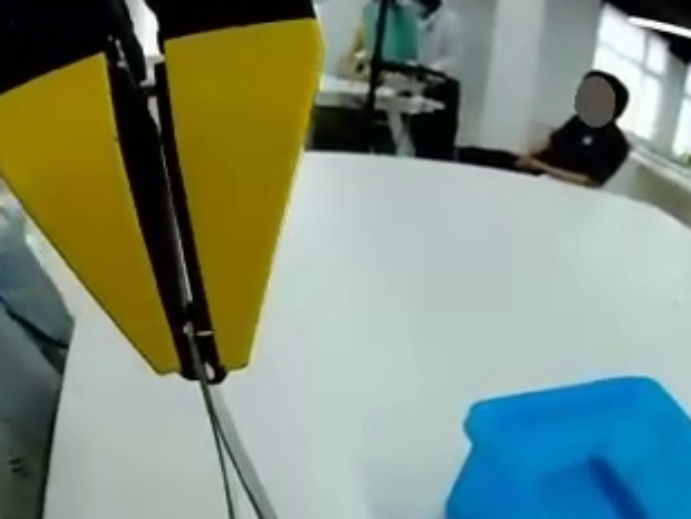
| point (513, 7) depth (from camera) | 328.2 cm |
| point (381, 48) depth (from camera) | 166.1 cm |
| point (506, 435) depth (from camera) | 16.4 cm |
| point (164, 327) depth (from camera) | 5.7 cm |
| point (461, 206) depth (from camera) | 56.5 cm |
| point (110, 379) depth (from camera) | 21.3 cm |
